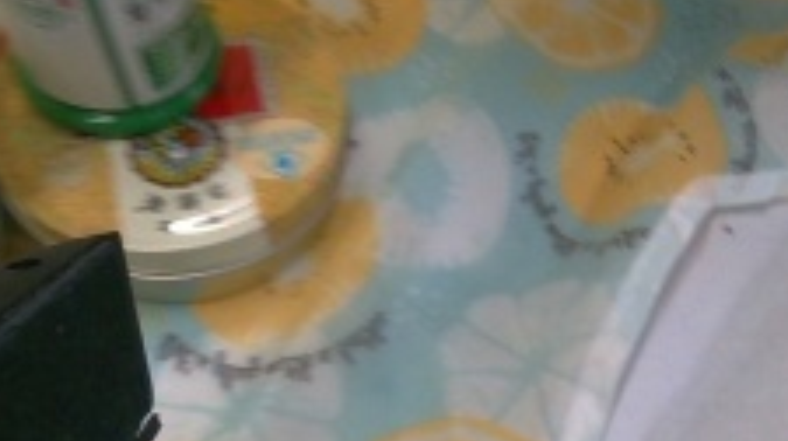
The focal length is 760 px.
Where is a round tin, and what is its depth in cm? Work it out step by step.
Position in the image: (211, 187)
Edge pixels: (7, 208), (341, 92)
Apparent size = √((341 − 7)² + (208 − 92)²) = 354 px
True size ≈ 6.8 cm
Depth = focal length × true size / apparent size = 760 × 6.8 / 354 = 14.6 cm
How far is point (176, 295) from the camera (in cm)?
15.4
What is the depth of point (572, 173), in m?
0.185
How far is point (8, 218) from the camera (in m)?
0.151
